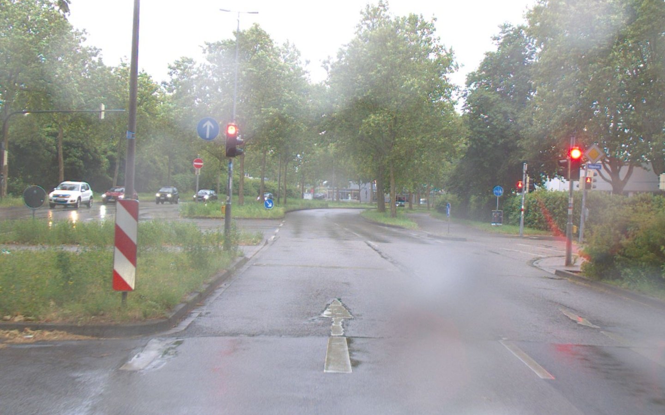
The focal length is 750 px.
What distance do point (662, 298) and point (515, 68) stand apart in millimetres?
48563

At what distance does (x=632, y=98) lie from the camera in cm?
5103

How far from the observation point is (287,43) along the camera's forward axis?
225 ft

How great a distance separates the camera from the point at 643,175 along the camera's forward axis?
6493 cm

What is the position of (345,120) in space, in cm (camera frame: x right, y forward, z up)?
(97, 5464, 609)

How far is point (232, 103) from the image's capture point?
52.5 meters

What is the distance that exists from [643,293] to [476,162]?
44680 millimetres

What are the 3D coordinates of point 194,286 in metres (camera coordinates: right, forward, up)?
(-1.98, 10.82, -1.07)

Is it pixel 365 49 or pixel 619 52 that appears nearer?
pixel 619 52

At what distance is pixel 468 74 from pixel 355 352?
53.7m

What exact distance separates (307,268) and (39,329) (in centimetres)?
813

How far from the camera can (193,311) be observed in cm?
939

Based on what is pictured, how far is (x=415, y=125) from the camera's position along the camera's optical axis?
196 feet

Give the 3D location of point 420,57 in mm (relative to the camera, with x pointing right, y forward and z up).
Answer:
(6626, 55897, 10795)

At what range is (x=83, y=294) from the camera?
885 cm

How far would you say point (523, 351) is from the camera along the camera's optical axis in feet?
24.8

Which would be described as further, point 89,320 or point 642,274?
point 642,274

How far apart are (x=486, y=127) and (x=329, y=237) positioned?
118ft

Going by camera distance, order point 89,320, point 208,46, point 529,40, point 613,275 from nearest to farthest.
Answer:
1. point 89,320
2. point 613,275
3. point 208,46
4. point 529,40

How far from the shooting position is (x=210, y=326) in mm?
8644

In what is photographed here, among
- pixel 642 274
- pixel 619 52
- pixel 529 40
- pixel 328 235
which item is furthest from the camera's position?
pixel 529 40

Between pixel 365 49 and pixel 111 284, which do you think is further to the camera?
pixel 365 49

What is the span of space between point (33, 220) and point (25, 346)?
612 inches
